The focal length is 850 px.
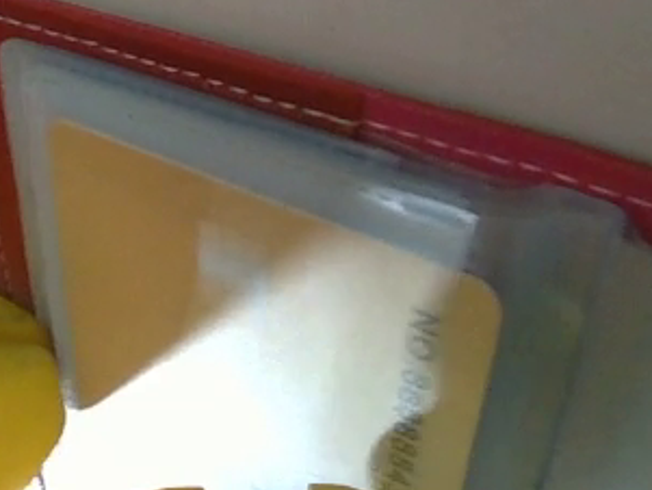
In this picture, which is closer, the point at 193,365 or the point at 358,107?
the point at 358,107

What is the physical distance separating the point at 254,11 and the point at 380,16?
14mm

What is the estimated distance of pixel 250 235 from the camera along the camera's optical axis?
0.279ft

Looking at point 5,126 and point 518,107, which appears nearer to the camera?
point 518,107

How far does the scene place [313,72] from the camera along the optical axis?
0.272 feet

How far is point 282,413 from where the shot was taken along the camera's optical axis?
0.095 meters

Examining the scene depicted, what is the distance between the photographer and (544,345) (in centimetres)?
7.6

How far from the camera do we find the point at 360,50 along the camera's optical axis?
0.080m

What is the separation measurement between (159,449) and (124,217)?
0.119ft

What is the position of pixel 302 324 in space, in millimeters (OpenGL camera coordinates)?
(-3, -8, -87)

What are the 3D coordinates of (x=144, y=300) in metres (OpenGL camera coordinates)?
(-0.022, -0.007, -0.100)

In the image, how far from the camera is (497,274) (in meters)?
0.073

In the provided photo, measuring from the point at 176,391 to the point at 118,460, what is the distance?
0.080 feet

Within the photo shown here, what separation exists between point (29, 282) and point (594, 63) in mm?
81

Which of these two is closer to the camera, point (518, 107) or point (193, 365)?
point (518, 107)

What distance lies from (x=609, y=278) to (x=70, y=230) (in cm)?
6.2

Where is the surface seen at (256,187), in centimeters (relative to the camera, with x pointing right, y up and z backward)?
(-0.7, 0.6, -8.2)

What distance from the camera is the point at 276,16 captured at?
8.3 cm

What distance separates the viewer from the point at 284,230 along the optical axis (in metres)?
0.082

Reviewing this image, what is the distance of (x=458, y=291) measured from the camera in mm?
75
